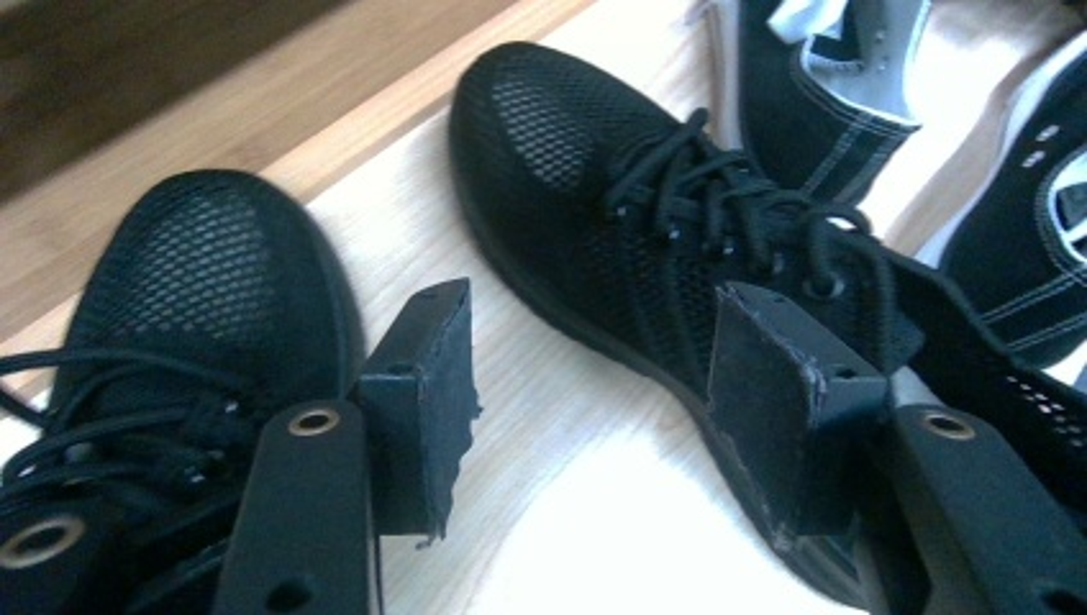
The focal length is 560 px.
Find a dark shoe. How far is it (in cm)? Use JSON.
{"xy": [813, 111], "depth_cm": 22.1}
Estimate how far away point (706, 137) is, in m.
0.20
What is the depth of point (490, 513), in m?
0.22
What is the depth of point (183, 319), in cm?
16.9
